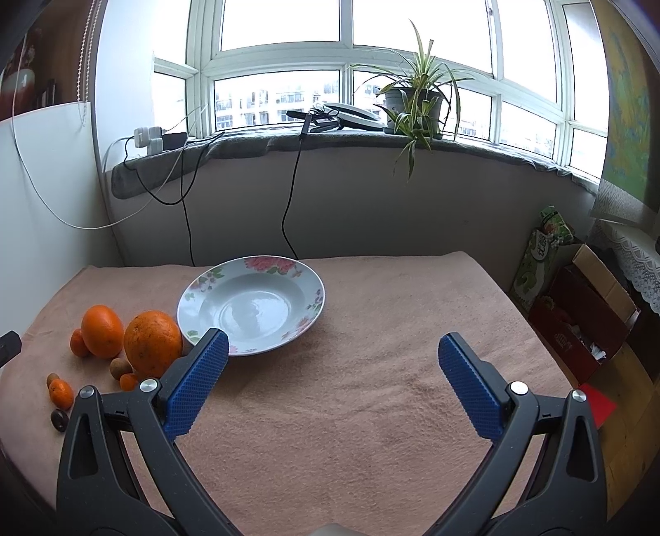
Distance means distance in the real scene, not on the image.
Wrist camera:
Straight-line distance, the point at (367, 367) to the point at (391, 182): 39 centimetres.
A straight line from the point at (463, 424) to the point at (199, 123) would be 141 centimetres long.
The vector from the point at (162, 168) to the point at (406, 88) has a length of 55 centimetres.
